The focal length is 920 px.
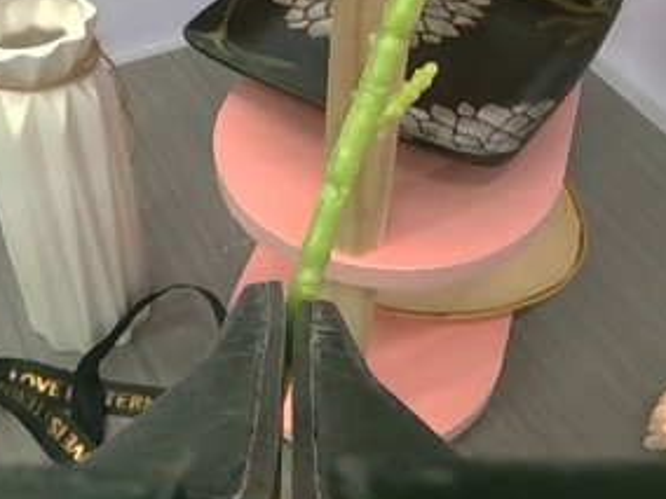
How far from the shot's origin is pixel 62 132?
1.528 feet

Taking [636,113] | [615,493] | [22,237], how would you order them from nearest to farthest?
[615,493]
[22,237]
[636,113]

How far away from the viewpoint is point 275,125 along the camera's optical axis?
0.468 meters

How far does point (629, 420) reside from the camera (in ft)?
1.924

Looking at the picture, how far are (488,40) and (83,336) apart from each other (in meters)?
0.310

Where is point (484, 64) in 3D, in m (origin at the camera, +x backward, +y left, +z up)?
(-0.493, -0.081, 0.100)

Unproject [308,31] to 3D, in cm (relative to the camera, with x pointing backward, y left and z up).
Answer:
(-50.5, 1.4, 12.1)

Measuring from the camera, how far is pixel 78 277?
54.4 cm

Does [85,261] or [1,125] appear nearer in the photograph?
[1,125]

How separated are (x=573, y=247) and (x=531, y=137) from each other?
200 millimetres

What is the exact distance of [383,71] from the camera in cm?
14.0

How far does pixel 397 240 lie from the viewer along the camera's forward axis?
0.421 metres

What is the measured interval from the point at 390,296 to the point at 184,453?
49.5cm

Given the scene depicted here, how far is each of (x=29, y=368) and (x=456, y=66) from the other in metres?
0.326

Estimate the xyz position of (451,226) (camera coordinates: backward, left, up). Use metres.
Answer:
(-0.428, -0.055, 0.011)

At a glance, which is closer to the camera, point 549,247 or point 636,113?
point 549,247

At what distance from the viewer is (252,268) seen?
0.620m

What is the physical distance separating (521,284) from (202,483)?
1.760ft

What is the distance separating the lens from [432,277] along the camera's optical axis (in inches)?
16.40

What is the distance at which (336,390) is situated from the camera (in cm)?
10.0

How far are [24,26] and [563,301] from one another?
398 millimetres

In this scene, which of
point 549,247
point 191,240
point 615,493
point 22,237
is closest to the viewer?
point 615,493
